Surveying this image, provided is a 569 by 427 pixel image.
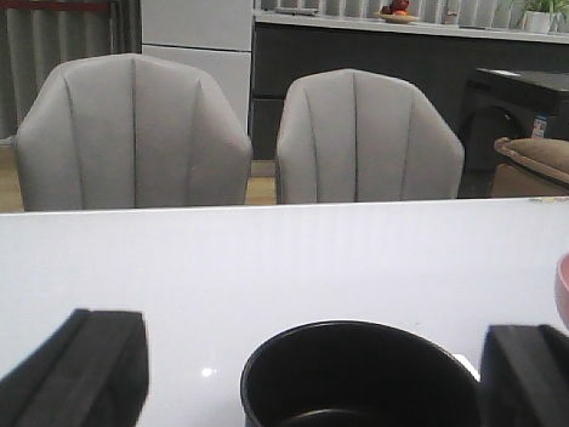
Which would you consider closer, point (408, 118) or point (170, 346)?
point (170, 346)

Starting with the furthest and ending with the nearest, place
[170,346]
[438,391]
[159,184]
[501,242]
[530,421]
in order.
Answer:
1. [159,184]
2. [501,242]
3. [170,346]
4. [438,391]
5. [530,421]

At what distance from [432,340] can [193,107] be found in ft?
2.89

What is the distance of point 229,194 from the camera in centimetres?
133.2

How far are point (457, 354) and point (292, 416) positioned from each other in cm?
20.5

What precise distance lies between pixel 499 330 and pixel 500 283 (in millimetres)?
720

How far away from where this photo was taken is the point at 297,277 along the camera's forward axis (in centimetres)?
75.0

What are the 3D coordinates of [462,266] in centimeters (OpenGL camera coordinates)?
(24.8, -7.4, -81.5)

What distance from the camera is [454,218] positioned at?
992mm

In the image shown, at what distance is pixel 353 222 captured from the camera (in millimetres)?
943

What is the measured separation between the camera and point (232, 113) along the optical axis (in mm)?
1345

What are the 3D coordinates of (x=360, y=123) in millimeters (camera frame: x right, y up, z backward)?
(188, 222, -1452)

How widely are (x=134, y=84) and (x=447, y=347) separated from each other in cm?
99.1

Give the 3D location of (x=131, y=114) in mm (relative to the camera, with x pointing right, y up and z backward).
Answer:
(-337, 219, -1347)

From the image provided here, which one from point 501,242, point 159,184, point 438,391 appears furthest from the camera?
point 159,184

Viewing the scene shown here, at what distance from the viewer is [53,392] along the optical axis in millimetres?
82

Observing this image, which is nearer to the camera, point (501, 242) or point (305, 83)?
point (501, 242)

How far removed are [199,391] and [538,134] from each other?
1759mm

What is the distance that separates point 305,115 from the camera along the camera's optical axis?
1.37 meters

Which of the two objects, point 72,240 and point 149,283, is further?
point 72,240

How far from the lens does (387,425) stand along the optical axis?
0.49 metres

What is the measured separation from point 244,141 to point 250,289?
0.65m

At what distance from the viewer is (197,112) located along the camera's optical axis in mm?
1339
